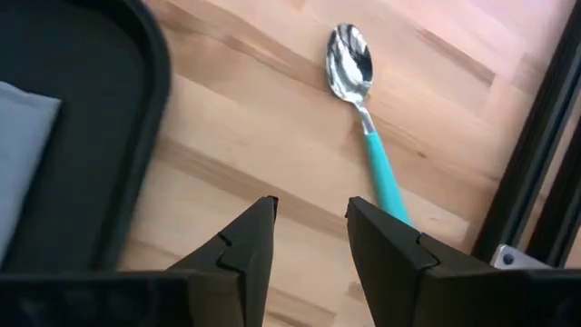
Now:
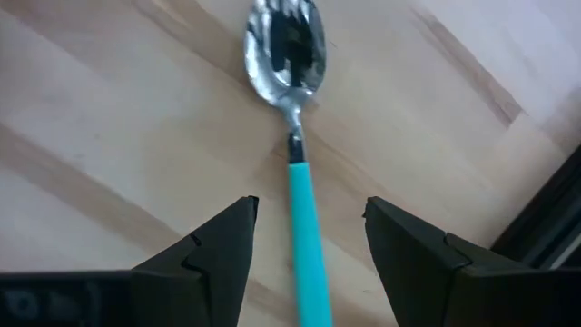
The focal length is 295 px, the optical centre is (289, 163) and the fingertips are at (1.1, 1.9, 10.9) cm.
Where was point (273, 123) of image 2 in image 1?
[348, 113]
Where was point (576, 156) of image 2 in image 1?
[540, 96]
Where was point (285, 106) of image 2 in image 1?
[354, 100]
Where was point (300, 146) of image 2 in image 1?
[370, 123]
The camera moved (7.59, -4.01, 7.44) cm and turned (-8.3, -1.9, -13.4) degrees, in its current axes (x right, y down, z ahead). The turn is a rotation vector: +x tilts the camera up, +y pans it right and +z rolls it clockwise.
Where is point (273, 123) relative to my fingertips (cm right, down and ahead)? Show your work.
In image 1: (348, 113)
Lens distortion: small
Corrected for the turn = (348, 113) rotated by (8.3, 1.9, 13.4) degrees = (376, 85)
Disparity in x = 376 − 273 = 103 px
Pixels from centre = 376 − 289 = 87 px
Depth = (focal length × move right − pixels from centre × move ahead) ÷ disparity = (295 × 7.59 − 87 × 7.44) ÷ 103 = (2239.05 − 647.28) ÷ 103 = 1591.77 ÷ 103 = 15.5 cm
Right of the camera = (x − centre x) × depth ÷ focal length = (273 − 289) × 15.5 ÷ 295 = -0.8 cm
Down from the camera = (y − centre y) × depth ÷ focal length = (123 − 163) × 15.5 ÷ 295 = -2.1 cm
From the fingertips = (right, down, depth) − fingertips = (-0.8, -2.1, 15.5) − (1.1, 1.9, 10.9) = (-1.9, -4.0, 4.6) cm
Between the fingers? no
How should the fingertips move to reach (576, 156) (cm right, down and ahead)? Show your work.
In image 1: (540, 96)
Lens distortion: small
Corrected for the turn = (540, 96) rotated by (8.3, 1.9, 13.4) degrees = (580, 113)
Disparity in y = 113 − 156 = -43 px
Pixels from centre = 113 − 163 = -50 px
Depth = (focal length × move down − pixels from centre × move ahead) ÷ disparity = (295 × (-4.01) − (-50) × 7.44) ÷ (-43) = (-1182.95 − (-372)) ÷ (-43) = -810.95 ÷ (-43) = 18.9 cm
Right of the camera ≈ 18.6 cm
Down from the camera ≈ -0.4 cm
From the fingertips = (right, down, depth) − fingertips = (18.6, -0.4, 18.9) − (1.1, 1.9, 10.9) = (17.5, -2.3, 8.0) cm
Between the fingers? no
